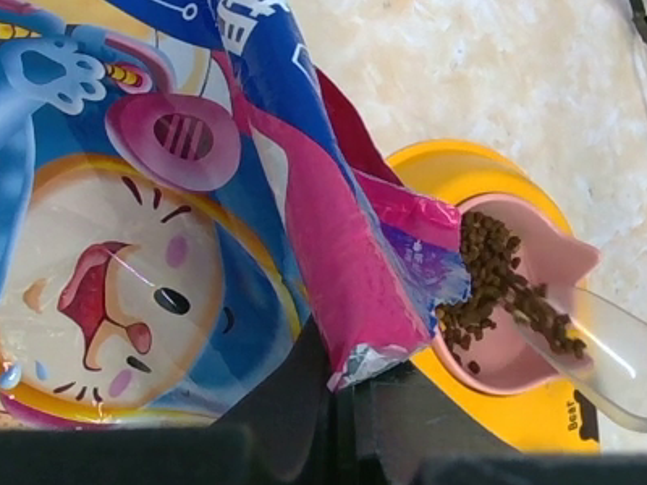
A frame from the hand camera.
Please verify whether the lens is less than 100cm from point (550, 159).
Yes
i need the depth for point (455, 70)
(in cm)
49.8cm
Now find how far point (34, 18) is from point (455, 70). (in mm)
393mm
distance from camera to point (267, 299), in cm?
14.2cm
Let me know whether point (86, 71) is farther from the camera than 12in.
No
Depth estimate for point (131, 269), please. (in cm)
14.5cm
